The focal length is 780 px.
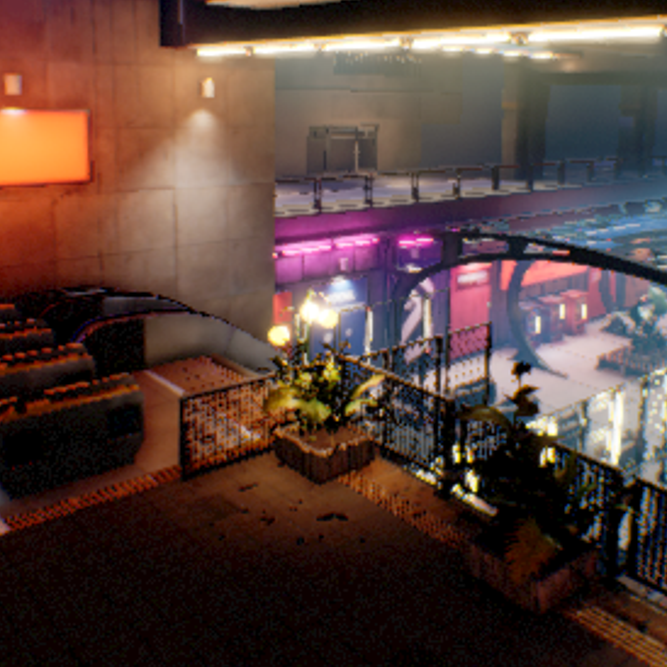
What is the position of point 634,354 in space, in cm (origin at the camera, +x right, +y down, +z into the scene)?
(1280, 73, 3271)

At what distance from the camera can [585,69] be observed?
4250cm

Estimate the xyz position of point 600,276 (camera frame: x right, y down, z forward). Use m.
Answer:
(13.42, -3.01, 38.28)

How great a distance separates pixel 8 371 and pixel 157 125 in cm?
878

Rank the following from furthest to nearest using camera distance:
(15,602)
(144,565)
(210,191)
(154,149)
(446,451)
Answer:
(210,191) > (154,149) > (446,451) > (144,565) > (15,602)

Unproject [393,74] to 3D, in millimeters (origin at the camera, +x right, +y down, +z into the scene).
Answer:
(4523, -19420, 55736)

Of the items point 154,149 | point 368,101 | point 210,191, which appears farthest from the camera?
point 368,101

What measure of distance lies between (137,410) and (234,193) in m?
10.2

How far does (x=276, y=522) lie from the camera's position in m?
10.0

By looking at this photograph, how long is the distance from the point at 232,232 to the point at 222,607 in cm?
1352

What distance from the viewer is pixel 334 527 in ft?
32.6

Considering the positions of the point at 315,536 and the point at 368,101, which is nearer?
the point at 315,536

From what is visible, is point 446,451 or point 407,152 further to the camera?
point 407,152

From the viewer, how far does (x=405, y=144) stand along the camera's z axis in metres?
57.2

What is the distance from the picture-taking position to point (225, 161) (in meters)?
20.1

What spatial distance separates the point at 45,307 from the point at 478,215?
70.4 feet

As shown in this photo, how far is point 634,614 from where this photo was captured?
8308 mm

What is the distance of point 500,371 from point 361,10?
2284cm

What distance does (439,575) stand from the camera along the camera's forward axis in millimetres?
8980

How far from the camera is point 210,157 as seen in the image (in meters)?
19.8

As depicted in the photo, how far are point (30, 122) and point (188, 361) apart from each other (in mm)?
6366

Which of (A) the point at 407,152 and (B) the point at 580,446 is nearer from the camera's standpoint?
(B) the point at 580,446

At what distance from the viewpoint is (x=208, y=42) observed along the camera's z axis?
16521 millimetres
